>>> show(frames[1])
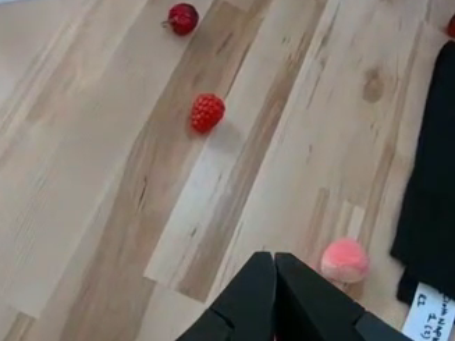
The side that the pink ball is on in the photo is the right.
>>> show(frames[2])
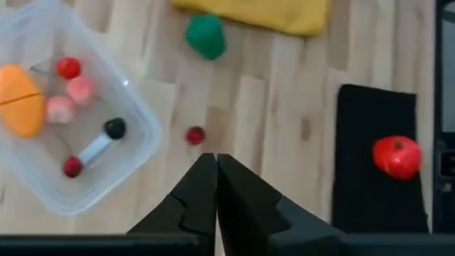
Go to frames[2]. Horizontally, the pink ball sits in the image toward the left.
